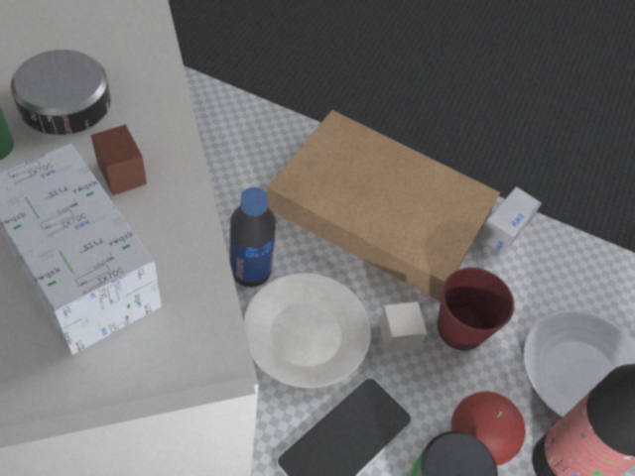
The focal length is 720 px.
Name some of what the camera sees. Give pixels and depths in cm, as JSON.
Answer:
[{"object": "cup", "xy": [473, 307], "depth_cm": 89.4}, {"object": "phone", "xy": [347, 434], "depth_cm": 79.1}, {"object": "plate", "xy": [573, 355], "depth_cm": 88.0}]

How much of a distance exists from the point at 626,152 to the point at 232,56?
1242 mm

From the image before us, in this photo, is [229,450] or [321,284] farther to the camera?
[321,284]

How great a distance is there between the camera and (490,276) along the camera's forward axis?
85.1cm

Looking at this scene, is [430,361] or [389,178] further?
[389,178]

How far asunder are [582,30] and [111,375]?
238.4cm

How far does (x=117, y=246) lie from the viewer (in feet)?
1.73

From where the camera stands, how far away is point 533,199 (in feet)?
3.17

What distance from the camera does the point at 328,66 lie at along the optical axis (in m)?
2.27

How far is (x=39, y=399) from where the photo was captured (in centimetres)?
52.6

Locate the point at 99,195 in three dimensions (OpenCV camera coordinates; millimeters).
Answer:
(-166, -32, 550)

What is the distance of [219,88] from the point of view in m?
1.08

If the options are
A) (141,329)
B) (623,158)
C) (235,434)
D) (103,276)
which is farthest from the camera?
(623,158)

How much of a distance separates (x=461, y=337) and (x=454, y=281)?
0.07 m

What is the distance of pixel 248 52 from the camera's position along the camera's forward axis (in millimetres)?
2273

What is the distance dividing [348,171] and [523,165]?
1.29 meters

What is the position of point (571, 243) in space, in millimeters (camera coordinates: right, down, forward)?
(346, 7, 982)

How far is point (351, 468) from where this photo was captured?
0.77m
